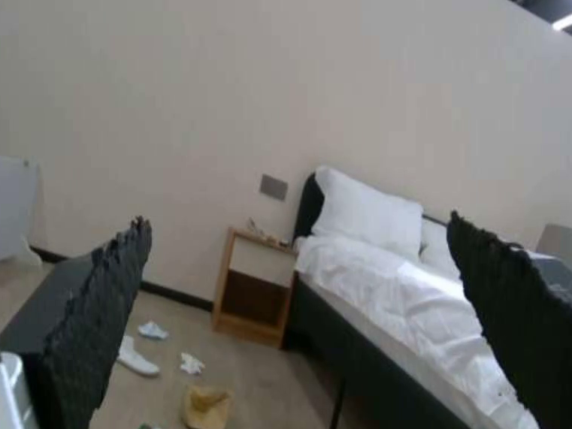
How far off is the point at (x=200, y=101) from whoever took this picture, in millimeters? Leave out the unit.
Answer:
2269
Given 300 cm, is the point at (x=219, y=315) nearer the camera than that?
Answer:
yes
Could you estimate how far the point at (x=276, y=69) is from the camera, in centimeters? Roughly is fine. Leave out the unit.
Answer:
236
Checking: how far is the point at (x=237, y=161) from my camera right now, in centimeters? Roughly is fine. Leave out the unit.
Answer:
234
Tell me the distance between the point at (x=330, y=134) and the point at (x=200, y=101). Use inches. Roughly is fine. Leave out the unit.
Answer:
34
